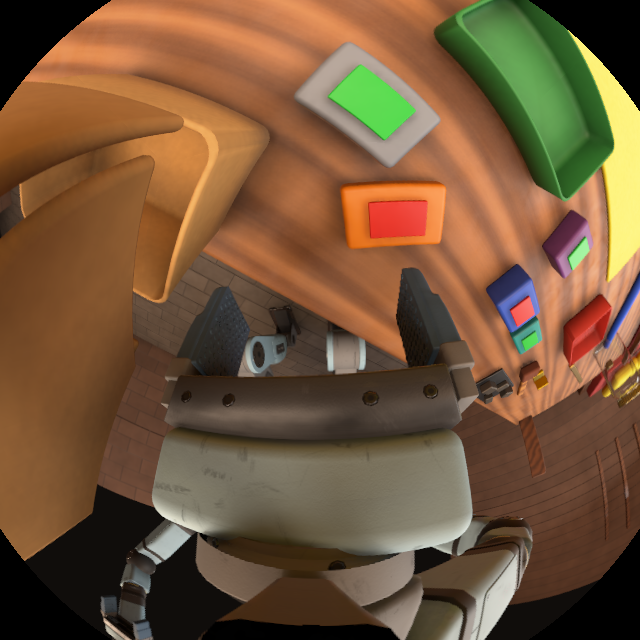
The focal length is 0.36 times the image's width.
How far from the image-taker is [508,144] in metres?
0.089

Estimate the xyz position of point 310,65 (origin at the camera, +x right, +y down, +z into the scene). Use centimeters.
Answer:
(-0.5, -14.4, 7.2)

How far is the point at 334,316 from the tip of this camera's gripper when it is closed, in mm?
91

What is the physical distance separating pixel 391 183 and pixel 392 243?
0.042 meters

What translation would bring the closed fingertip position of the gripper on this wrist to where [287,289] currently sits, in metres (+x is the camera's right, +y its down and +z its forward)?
(-0.026, -0.016, 0.067)

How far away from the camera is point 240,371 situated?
74.9 cm

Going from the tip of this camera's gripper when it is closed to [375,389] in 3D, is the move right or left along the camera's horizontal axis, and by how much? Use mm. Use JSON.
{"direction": "right", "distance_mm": 18}

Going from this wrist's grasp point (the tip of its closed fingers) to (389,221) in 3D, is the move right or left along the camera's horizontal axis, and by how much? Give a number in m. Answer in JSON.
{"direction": "right", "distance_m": 0.046}

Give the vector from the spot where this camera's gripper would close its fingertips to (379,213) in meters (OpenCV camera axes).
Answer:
(0.039, -0.055, -0.003)

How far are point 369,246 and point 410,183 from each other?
5.2cm

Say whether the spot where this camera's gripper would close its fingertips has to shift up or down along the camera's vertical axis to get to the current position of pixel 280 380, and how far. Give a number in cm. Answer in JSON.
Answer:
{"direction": "down", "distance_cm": 2.9}

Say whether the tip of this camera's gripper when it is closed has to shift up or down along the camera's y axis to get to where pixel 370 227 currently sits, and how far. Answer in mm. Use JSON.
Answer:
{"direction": "up", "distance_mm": 48}

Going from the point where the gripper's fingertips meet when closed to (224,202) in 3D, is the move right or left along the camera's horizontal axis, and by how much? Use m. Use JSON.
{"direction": "left", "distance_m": 0.050}

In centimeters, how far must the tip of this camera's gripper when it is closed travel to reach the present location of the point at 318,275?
6.1

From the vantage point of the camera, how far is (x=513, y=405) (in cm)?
46.8

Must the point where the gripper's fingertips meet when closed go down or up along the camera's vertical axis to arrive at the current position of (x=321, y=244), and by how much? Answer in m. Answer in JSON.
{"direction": "up", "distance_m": 0.046}

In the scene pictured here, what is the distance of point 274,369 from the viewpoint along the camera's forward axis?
1677mm

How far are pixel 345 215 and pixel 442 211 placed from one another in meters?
0.066

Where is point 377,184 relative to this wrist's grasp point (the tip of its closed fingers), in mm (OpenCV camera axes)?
(37, -71, -11)

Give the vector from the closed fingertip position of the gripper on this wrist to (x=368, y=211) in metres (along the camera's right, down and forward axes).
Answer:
(0.033, -0.057, 0.000)
